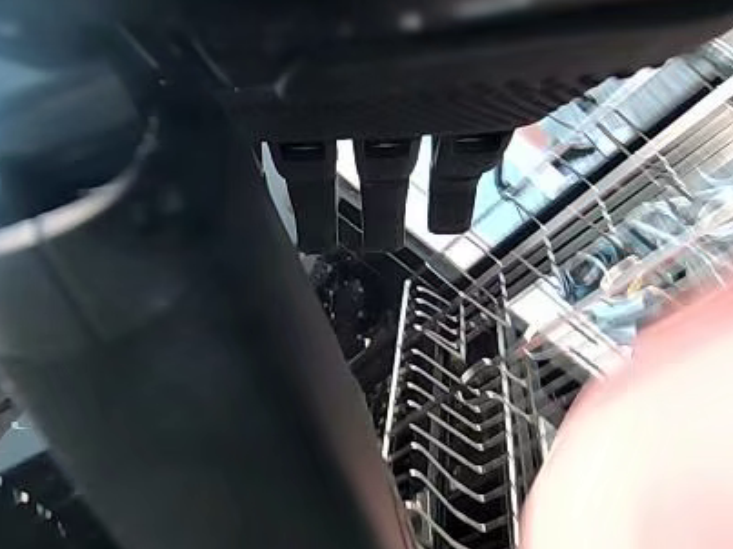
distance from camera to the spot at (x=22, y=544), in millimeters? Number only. 203
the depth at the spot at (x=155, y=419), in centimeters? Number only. 5.9
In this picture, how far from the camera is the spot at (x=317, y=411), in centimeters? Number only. 6.8
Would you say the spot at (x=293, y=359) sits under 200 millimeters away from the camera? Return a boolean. True
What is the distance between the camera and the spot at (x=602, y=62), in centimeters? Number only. 6.3
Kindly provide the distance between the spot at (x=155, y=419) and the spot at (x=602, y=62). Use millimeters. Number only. 64
